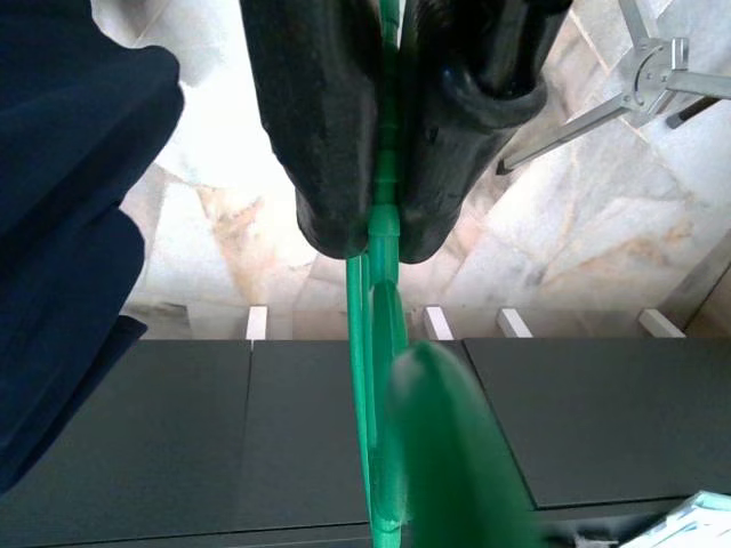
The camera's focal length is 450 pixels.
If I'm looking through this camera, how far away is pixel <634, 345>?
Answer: roughly 89.7 centimetres
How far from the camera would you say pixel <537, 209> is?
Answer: roughly 97.6 centimetres
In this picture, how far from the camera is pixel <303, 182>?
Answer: roughly 6.7 centimetres
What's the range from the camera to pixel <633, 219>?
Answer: roughly 102.5 centimetres
